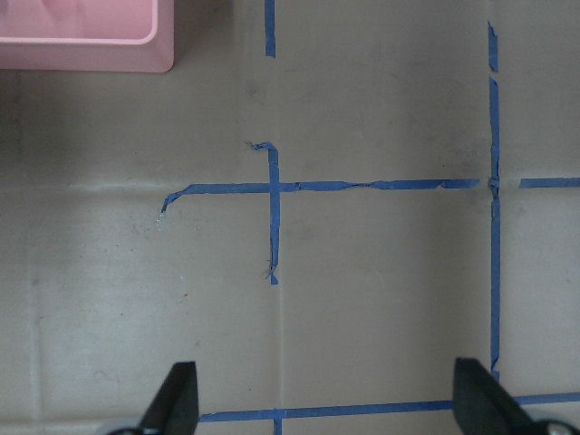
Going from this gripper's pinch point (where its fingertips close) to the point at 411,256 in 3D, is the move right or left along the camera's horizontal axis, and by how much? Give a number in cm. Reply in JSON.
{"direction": "right", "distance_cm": 11.7}

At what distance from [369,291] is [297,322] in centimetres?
8.3

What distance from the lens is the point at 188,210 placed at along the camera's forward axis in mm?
435

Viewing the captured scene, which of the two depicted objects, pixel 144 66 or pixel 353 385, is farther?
pixel 353 385

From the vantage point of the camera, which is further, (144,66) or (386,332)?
(386,332)

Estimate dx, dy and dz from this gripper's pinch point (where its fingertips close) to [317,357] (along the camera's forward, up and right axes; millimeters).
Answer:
(289, -92, 16)

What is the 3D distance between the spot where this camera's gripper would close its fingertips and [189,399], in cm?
5.1

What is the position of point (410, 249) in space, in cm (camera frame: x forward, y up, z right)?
(45.1, -3.4, 12.6)

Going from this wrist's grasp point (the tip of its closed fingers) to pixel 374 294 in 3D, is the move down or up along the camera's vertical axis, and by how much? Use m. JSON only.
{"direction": "down", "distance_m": 0.025}

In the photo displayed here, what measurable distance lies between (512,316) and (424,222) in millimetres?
144

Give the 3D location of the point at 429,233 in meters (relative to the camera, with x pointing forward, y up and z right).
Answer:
(0.452, -0.017, 0.147)

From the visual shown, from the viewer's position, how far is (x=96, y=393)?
1.431ft

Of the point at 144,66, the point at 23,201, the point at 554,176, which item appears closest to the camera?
the point at 144,66

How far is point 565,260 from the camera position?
463mm

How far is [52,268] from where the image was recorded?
429mm

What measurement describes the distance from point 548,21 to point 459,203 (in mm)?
220

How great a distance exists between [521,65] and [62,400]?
0.600 m

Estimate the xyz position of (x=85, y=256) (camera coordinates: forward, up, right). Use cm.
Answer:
(43.0, -3.9, -21.1)

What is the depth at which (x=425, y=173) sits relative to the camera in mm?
449

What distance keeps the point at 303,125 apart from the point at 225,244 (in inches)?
5.83

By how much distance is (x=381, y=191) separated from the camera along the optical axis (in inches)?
17.61

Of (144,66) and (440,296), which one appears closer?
(144,66)

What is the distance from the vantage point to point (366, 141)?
444mm

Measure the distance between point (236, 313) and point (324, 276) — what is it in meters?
0.100

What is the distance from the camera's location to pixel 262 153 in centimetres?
43.8

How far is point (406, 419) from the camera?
1.505 feet

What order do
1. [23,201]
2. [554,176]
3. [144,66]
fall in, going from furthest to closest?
[554,176]
[23,201]
[144,66]
